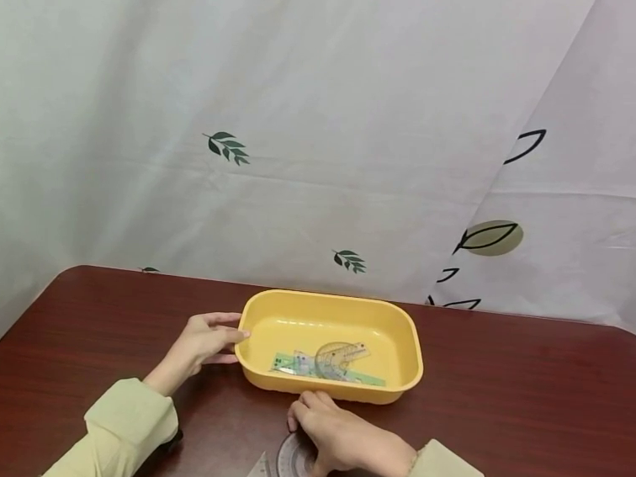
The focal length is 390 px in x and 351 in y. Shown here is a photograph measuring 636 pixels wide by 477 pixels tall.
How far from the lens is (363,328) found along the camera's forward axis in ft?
1.971

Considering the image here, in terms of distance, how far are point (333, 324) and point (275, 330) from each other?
92 millimetres

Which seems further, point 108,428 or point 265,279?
point 265,279

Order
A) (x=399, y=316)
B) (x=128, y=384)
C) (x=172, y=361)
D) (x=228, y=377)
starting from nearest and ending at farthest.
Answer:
(x=128, y=384) < (x=172, y=361) < (x=228, y=377) < (x=399, y=316)

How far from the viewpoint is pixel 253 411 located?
0.484 meters

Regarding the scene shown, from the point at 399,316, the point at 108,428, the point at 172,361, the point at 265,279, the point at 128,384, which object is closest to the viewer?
the point at 108,428

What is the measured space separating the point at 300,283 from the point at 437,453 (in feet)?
1.207

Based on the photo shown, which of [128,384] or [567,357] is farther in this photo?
[567,357]

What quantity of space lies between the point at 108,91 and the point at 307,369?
479 millimetres

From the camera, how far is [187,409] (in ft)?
1.582

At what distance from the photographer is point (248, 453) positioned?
0.442m

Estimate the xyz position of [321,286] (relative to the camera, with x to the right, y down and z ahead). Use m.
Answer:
(0.006, 0.093, 0.676)

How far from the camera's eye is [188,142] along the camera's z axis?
50.7 centimetres

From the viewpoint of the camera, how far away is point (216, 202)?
571 millimetres

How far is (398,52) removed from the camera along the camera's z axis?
44.7cm

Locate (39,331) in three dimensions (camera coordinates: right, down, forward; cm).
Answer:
(-42.0, 15.5, 53.1)

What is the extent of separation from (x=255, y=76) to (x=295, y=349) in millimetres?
408

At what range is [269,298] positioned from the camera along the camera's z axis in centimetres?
58.3

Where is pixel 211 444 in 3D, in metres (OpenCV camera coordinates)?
(-0.128, 0.276, 0.443)

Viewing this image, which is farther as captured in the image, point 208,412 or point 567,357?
point 567,357

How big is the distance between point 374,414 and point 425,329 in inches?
7.92

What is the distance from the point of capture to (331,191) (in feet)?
1.855

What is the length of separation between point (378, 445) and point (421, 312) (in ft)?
1.155
